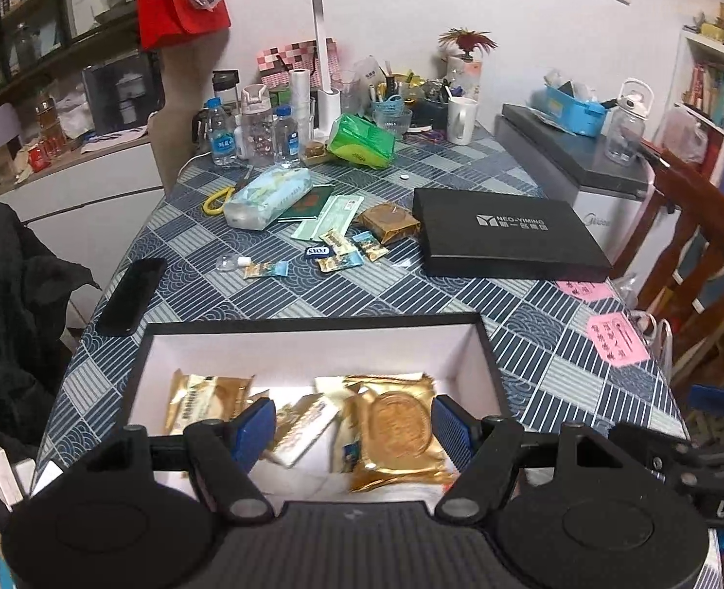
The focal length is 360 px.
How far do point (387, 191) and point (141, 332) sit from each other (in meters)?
0.513

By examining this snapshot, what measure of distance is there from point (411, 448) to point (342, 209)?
462 mm

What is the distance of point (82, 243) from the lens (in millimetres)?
950

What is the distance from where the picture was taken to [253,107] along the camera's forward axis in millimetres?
690

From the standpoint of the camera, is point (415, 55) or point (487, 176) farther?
point (415, 55)

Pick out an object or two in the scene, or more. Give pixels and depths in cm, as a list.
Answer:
- brown packet [388,223]: 56.2 cm
- open black box [490,359]: 29.2 cm
- tissue pack [270,194]: 58.1 cm
- black phone [133,296]: 47.9 cm
- green pack [362,142]: 72.2 cm

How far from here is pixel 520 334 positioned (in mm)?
447

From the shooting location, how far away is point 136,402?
26.4cm

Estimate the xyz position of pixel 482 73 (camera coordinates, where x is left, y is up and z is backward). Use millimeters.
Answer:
(-415, 766, -1035)

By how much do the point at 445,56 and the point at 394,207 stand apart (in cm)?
76.2

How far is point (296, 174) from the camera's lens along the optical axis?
62.9cm

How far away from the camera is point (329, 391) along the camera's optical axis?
13.09 inches

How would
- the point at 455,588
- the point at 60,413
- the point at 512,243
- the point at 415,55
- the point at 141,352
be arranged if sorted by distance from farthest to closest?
the point at 415,55, the point at 512,243, the point at 60,413, the point at 141,352, the point at 455,588

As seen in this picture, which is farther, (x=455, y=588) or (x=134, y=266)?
(x=134, y=266)

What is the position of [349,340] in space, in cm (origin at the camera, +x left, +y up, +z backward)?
(1.1, -4.2, -32.9)

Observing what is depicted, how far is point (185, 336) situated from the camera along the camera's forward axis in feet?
1.032

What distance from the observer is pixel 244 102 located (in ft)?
2.242

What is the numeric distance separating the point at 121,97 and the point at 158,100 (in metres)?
0.126
